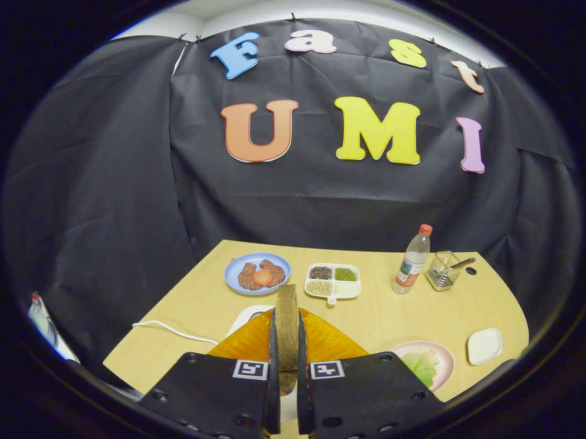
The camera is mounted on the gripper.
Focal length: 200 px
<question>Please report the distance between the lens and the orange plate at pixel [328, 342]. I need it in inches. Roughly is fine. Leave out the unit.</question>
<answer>3</answer>
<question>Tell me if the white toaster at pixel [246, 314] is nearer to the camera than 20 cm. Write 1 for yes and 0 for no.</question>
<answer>0</answer>
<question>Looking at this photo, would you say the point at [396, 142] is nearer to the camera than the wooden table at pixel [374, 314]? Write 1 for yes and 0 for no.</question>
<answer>0</answer>
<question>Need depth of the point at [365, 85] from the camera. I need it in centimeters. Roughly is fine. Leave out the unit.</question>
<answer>58</answer>
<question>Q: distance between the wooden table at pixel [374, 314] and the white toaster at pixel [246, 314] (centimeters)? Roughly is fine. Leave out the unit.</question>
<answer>31</answer>
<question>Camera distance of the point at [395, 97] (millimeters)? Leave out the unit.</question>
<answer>575</answer>
